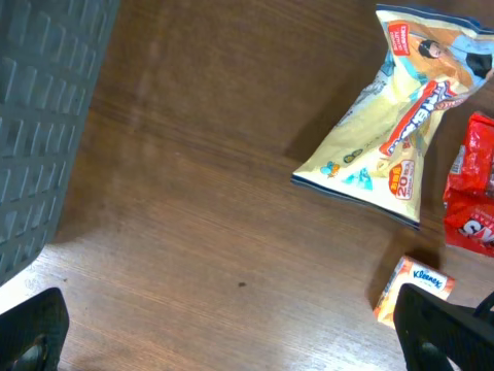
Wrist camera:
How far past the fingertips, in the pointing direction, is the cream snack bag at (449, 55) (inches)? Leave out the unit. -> 8.4
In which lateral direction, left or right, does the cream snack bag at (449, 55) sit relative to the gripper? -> right
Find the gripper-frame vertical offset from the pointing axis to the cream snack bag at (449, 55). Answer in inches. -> 2.0 up
